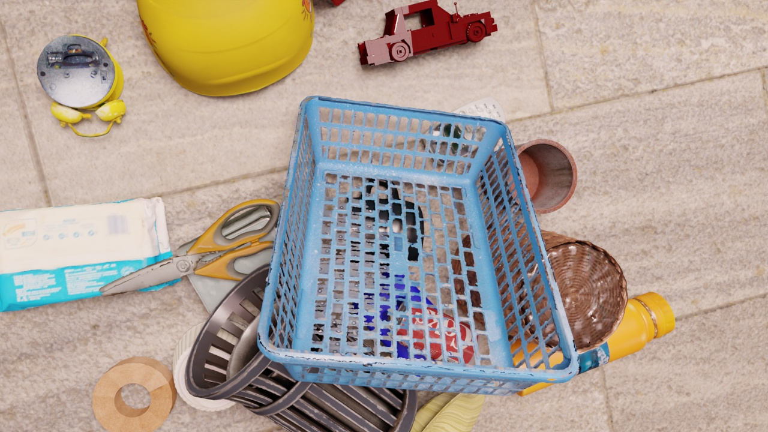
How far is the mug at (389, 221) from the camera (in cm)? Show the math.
Opposite edges: (387, 180), (387, 258)
True size across the line of sight: about 9.9 cm
Size in the image = 258 - 180 = 78 px
Focal length: about 550 px
Distance = focal length * true size / size in the image = 550 * 9.9 / 78 = 69.8 cm
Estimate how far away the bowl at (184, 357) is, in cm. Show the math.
Opposite edges: (190, 327), (221, 410)
True size across the line of sight: about 11.0 cm
Size in the image = sqrt((221 - 190)^2 + (410 - 327)^2) = 89 px
Distance = focal length * true size / size in the image = 550 * 11.0 / 89 = 68.0 cm
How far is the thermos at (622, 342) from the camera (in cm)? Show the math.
Opposite edges: (518, 394), (669, 304)
True size across the line of sight: about 24.2 cm
Size in the image = sqrt((669 - 518)^2 + (394 - 304)^2) = 176 px
Distance = focal length * true size / size in the image = 550 * 24.2 / 176 = 75.6 cm
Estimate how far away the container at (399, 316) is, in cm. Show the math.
Opposite edges: (388, 266), (388, 356)
True size across the line of sight: about 11.5 cm
Size in the image = 356 - 266 = 90 px
Distance = focal length * true size / size in the image = 550 * 11.5 / 90 = 70.3 cm
